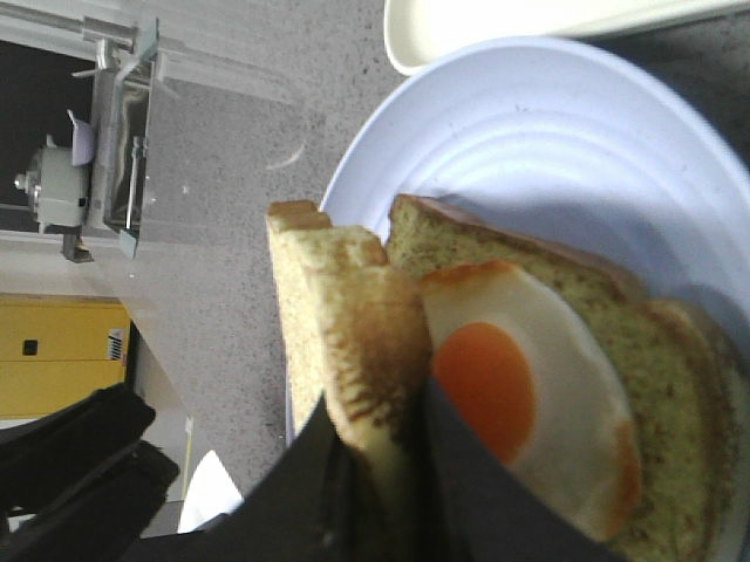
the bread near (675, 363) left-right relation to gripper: Right
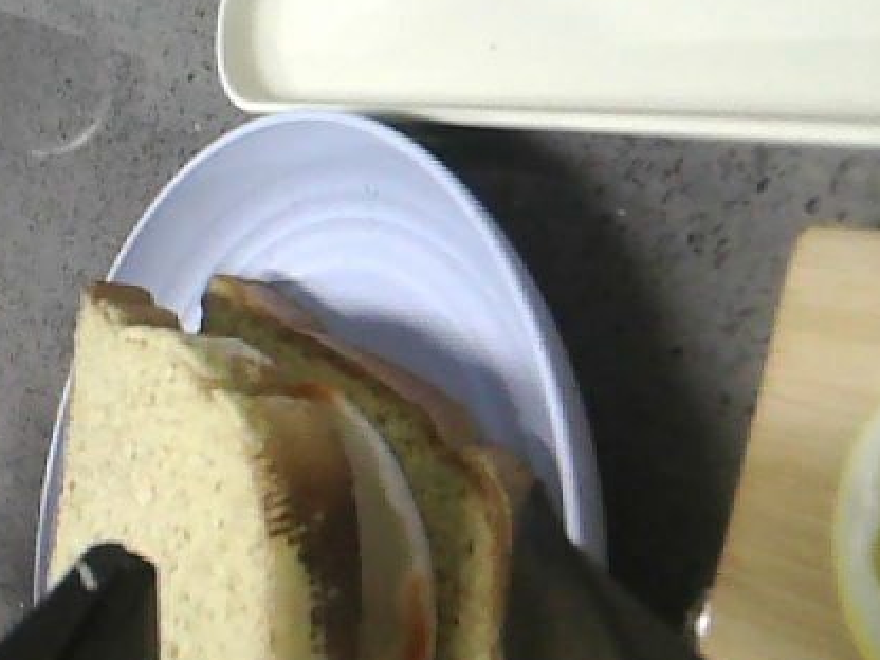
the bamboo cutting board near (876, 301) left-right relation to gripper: Right
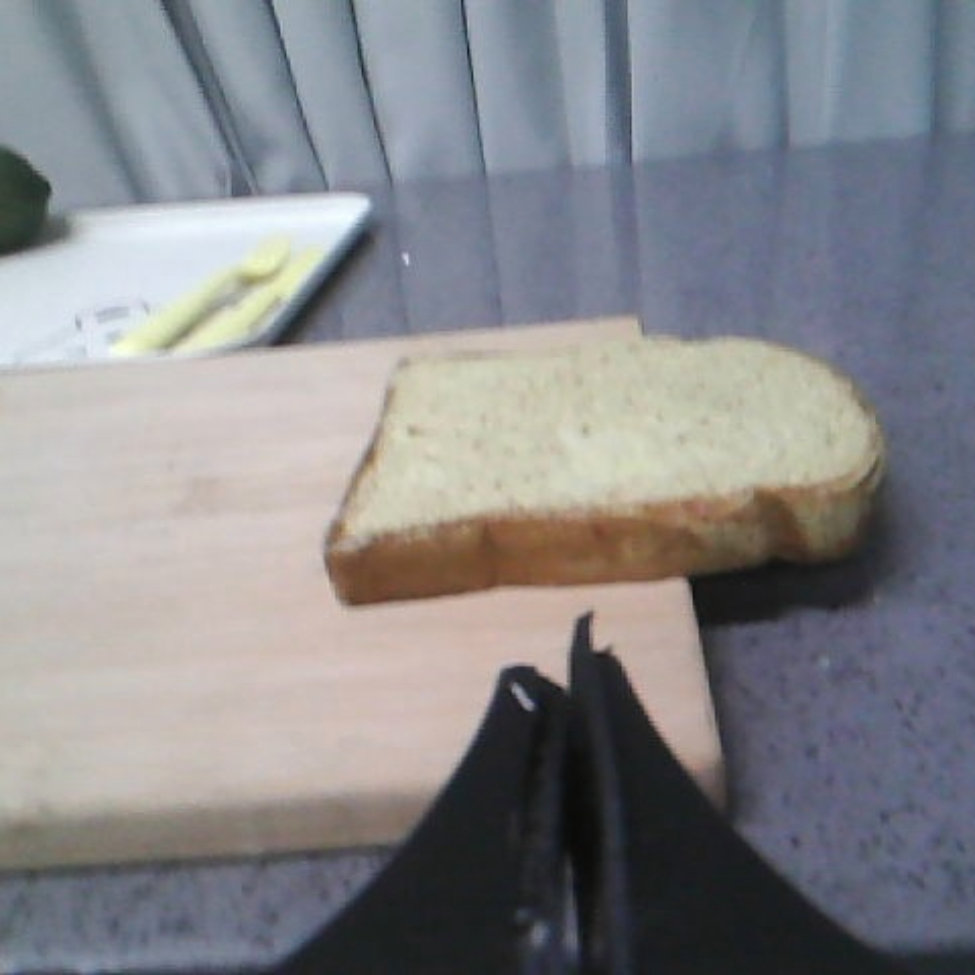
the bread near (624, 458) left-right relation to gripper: Right
